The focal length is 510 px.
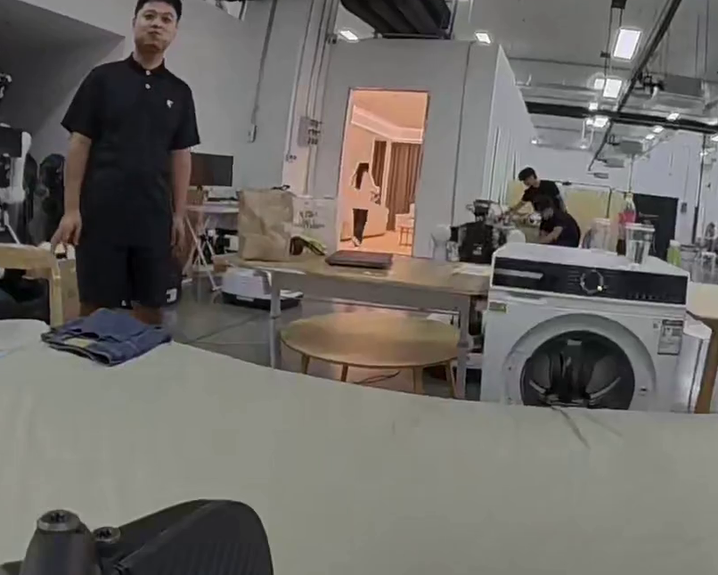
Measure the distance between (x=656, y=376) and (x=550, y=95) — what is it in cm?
755.3

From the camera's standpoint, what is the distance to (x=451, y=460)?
79.6cm

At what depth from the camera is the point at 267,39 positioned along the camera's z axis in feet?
20.36

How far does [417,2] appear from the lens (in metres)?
5.14

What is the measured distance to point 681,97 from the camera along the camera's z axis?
648.1 centimetres

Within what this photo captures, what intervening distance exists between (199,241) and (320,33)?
3344 mm

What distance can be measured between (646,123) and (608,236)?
637.7 centimetres

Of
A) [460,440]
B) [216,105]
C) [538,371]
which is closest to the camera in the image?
[460,440]

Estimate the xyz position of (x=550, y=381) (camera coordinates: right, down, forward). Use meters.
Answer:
(0.593, 0.306, 1.517)

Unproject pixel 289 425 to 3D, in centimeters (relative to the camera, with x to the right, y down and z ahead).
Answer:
(-13.4, 24.4, 91.3)

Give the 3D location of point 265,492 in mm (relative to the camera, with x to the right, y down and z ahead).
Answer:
(-147, 280, 689)

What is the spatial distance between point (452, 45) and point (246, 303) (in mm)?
4238

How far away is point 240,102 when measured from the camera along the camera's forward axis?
20.820 feet

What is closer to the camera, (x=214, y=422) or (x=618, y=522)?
(x=618, y=522)

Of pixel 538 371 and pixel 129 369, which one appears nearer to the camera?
pixel 129 369

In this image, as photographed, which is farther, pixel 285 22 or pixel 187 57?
pixel 285 22

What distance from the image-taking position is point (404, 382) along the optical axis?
2494mm

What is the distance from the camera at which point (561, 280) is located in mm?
1335

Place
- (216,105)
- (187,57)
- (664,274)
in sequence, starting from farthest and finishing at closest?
(216,105), (187,57), (664,274)

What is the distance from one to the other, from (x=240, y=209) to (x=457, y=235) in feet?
5.01

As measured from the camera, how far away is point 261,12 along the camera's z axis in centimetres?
616.1

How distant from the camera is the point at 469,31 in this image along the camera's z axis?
27.716 feet

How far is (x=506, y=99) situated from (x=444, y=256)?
191.21 inches
